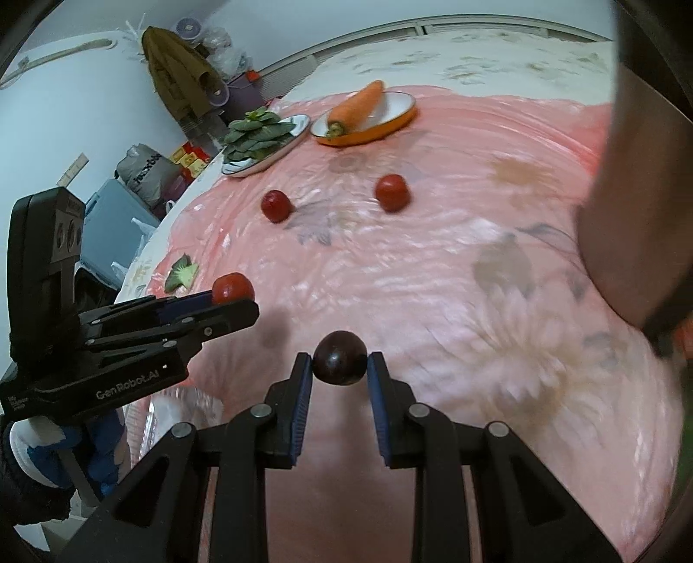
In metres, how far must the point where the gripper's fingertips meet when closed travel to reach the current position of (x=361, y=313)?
0.061

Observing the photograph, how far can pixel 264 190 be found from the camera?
338 millimetres

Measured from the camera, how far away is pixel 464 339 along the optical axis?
0.146 metres

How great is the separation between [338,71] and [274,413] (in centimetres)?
94.1

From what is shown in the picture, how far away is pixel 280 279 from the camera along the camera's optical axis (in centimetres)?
23.7

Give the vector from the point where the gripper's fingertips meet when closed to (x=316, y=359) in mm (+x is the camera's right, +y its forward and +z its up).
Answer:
(-12, -10, 5)

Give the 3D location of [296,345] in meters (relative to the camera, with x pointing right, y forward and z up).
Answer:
(-0.032, 0.193, -0.041)

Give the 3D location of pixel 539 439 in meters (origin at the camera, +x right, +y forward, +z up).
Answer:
(0.109, 0.097, -0.081)

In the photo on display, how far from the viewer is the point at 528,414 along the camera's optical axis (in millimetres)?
108

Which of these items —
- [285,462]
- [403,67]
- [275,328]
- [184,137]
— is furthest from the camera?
[184,137]

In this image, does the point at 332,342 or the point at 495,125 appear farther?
the point at 495,125

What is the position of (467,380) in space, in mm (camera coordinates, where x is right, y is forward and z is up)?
(73, 133, -51)

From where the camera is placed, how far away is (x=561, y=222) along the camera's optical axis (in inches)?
6.30

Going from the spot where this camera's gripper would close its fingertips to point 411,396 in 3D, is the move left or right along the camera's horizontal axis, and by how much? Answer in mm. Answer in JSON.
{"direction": "right", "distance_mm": 24}

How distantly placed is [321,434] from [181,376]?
0.091 m

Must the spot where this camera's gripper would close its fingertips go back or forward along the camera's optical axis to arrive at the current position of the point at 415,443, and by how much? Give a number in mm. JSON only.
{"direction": "back", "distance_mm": 62}

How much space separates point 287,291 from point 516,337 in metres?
0.179

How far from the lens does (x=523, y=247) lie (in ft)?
0.527

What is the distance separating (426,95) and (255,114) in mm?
284

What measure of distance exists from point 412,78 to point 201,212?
0.494 metres

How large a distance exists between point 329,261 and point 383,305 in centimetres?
6.8

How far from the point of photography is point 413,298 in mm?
175

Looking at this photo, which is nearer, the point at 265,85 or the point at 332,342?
the point at 332,342

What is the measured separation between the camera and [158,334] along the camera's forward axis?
0.353 ft

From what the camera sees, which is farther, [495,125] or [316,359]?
[495,125]

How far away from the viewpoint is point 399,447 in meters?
0.065

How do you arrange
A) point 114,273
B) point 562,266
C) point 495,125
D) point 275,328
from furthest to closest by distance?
point 114,273 > point 495,125 > point 275,328 > point 562,266
